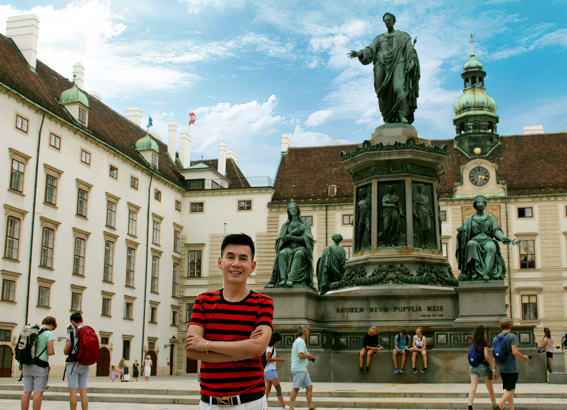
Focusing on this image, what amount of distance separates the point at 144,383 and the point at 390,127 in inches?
441

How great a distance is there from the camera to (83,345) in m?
10.3

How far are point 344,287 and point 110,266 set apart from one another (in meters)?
31.5

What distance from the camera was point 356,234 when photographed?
1931cm

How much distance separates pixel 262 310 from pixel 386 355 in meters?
12.1

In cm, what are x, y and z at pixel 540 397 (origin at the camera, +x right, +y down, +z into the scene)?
(455, 341, 1230)

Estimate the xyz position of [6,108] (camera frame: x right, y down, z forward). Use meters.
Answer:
(-15.03, -5.22, 37.69)

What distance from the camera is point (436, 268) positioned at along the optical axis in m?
18.2

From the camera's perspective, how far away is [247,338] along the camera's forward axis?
448 cm

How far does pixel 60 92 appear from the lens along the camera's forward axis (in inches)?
1827

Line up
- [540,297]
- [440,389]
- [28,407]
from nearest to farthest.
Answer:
[28,407], [440,389], [540,297]

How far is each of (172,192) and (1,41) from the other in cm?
1923

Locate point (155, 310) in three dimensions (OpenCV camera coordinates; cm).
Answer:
(-974, 805, 5306)

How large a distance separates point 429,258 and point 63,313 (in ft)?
95.1

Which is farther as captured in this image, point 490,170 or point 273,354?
point 490,170

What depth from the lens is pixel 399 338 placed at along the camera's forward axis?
15.7 m

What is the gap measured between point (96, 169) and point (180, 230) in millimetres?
13718

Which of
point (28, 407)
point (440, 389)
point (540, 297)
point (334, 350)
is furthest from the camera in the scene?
point (540, 297)

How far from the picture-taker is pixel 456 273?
5444 cm

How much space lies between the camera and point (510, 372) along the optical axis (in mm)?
10367

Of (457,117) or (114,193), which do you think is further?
(457,117)

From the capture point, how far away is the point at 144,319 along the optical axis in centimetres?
5084
